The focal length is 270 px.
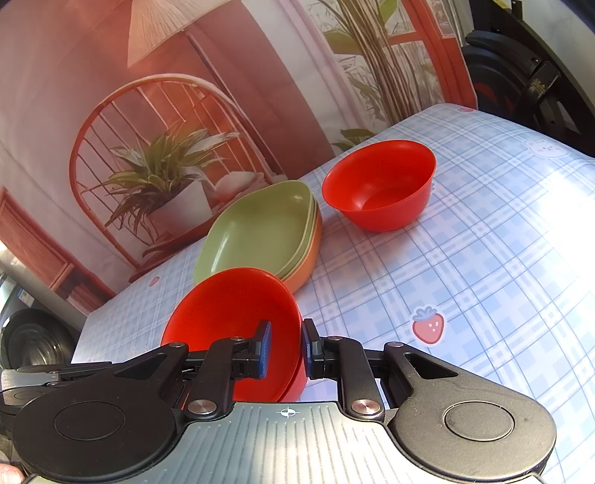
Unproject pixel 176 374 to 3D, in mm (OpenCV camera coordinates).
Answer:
(-33, 36, 76)

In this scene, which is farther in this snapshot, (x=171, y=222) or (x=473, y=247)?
(x=171, y=222)

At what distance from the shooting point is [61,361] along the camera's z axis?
100.6 cm

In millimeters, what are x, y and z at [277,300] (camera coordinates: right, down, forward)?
(-4, 25, 169)

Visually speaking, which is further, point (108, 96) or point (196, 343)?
point (108, 96)

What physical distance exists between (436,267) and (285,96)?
417mm

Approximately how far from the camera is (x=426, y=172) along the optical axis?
0.239 m

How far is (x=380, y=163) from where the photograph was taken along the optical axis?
290 mm

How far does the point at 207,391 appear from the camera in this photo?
0.205 ft

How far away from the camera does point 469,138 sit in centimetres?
28.1

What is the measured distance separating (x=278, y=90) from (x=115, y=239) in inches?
19.17

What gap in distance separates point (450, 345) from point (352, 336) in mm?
79

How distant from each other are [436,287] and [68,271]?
0.811 metres

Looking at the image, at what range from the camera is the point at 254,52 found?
0.389 m

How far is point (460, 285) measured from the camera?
0.187 m

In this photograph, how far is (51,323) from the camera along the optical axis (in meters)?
1.048

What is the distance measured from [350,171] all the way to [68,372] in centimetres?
33.4

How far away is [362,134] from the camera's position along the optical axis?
1.716 feet

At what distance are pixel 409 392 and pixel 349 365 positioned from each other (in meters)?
0.021

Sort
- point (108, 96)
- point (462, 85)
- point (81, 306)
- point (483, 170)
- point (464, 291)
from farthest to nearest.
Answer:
point (81, 306), point (462, 85), point (108, 96), point (483, 170), point (464, 291)

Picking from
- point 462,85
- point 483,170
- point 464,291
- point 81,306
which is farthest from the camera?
point 81,306

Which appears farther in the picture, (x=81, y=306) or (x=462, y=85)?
(x=81, y=306)

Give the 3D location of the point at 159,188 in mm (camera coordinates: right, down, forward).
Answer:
(-256, -146, 519)
